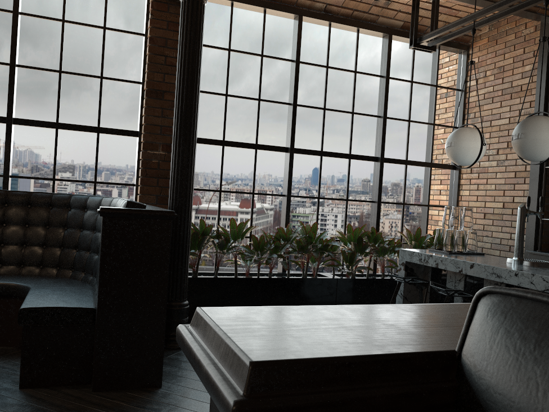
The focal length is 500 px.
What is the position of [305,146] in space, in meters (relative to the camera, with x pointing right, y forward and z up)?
(0.37, 5.95, 0.71)

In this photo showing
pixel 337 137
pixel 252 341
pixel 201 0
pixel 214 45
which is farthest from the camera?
pixel 337 137

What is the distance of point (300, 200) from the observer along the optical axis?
5.94m

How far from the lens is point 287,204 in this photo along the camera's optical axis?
19.0 feet

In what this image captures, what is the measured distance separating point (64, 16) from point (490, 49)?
500cm

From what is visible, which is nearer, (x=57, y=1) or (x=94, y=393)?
(x=94, y=393)

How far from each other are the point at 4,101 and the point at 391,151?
4.40 metres

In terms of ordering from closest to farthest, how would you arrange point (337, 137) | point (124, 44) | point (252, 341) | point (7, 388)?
1. point (252, 341)
2. point (7, 388)
3. point (124, 44)
4. point (337, 137)

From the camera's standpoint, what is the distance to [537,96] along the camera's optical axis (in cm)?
560

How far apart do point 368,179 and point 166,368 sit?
11.9 ft

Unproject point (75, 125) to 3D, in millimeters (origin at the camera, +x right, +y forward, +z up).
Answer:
(-2006, 5010, 806)

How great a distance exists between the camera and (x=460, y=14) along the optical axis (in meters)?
6.12

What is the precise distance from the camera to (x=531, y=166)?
18.4 ft

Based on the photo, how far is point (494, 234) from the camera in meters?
6.07

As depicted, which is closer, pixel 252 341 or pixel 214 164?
pixel 252 341

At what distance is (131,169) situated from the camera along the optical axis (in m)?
5.24

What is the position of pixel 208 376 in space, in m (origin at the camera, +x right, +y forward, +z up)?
(-0.05, 0.35, -0.12)

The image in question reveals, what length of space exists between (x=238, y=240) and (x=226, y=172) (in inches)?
32.2

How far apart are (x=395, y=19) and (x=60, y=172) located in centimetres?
428

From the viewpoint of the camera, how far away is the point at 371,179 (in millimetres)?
6288

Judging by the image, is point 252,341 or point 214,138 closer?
point 252,341

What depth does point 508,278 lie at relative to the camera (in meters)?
3.42

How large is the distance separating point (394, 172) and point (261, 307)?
6.15 metres
